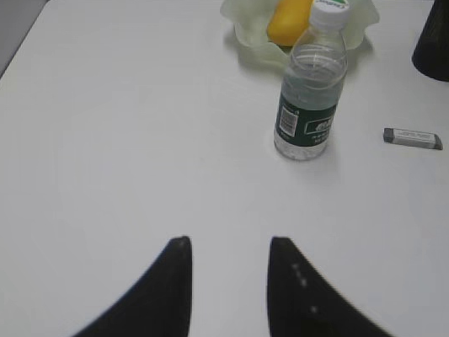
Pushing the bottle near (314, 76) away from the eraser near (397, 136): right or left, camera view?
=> left
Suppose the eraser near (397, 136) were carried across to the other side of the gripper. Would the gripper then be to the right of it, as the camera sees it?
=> yes
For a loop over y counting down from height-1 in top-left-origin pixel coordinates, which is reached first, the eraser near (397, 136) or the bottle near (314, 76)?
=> the eraser
